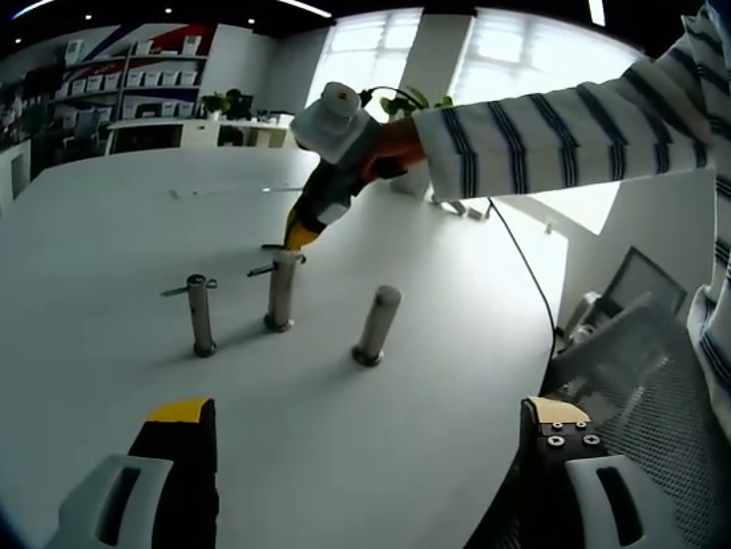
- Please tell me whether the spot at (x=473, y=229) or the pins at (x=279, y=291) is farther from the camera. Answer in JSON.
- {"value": "spot at (x=473, y=229)"}
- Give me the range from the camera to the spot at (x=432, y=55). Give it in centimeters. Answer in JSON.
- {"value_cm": 219.8}
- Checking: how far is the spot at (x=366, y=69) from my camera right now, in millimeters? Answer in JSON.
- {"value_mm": 2964}
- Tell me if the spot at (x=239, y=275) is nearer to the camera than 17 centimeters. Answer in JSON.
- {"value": false}
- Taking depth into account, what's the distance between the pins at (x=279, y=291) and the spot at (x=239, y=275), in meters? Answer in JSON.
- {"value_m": 0.095}
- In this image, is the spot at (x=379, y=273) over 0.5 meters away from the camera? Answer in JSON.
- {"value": false}
